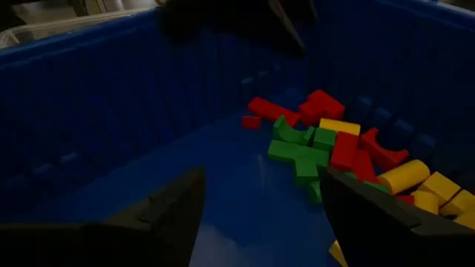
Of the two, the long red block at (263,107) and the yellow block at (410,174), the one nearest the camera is the yellow block.
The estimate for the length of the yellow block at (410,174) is 64 millimeters.
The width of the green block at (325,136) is 31 millimeters.
